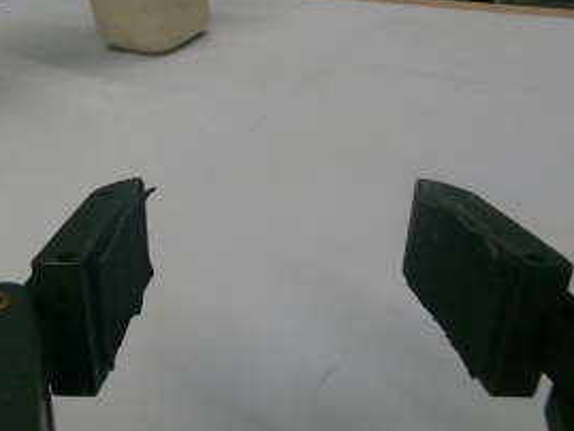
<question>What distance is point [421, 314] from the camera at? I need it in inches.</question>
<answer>6.5in</answer>
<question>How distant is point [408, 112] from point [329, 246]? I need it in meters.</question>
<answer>0.125m</answer>
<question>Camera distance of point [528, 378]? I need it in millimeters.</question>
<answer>81mm</answer>
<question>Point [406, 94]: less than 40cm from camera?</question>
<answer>yes</answer>
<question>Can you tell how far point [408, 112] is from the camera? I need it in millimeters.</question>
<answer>278mm</answer>
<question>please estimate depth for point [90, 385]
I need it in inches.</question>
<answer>2.9in</answer>
